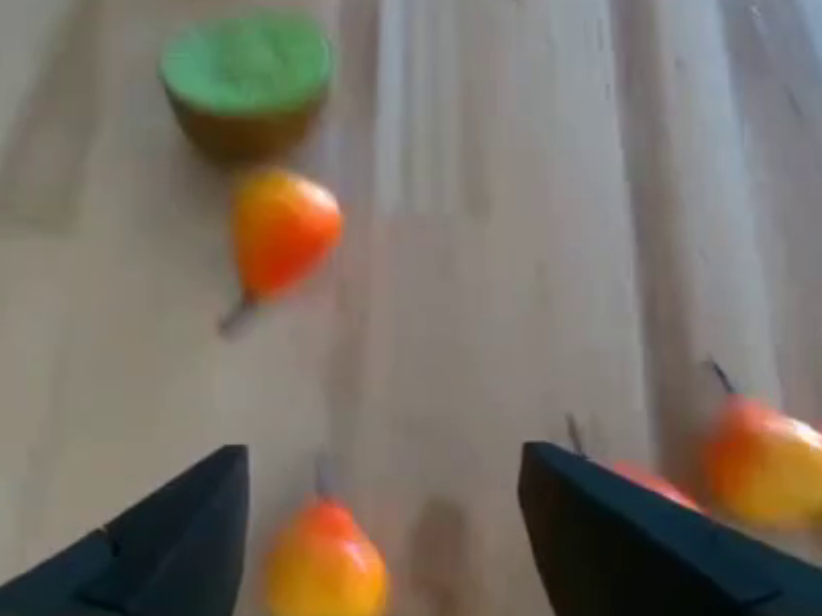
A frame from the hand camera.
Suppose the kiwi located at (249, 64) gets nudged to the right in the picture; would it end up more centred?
Yes
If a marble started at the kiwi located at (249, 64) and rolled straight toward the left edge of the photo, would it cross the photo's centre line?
No
